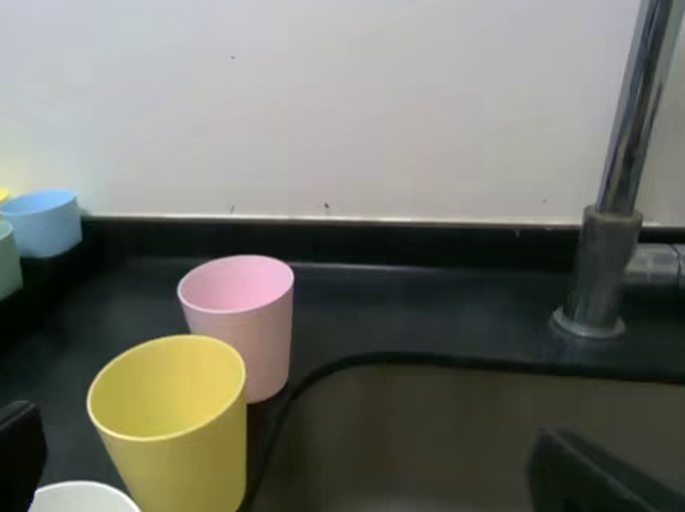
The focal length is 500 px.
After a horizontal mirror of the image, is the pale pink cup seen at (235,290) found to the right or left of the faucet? Right
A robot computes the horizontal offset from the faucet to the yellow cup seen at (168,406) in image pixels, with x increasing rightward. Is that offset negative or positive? Negative
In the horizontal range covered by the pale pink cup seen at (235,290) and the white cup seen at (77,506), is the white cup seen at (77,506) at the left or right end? Left
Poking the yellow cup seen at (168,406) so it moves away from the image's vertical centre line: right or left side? Right
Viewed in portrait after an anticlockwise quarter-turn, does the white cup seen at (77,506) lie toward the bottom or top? Bottom
